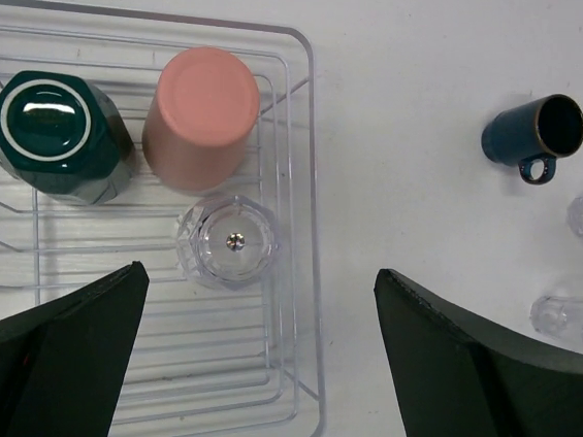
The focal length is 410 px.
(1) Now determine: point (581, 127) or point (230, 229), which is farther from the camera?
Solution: point (581, 127)
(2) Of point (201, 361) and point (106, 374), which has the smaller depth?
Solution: point (106, 374)
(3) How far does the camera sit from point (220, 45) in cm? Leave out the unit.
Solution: 38.9
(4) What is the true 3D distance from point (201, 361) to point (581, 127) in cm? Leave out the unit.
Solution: 44.5
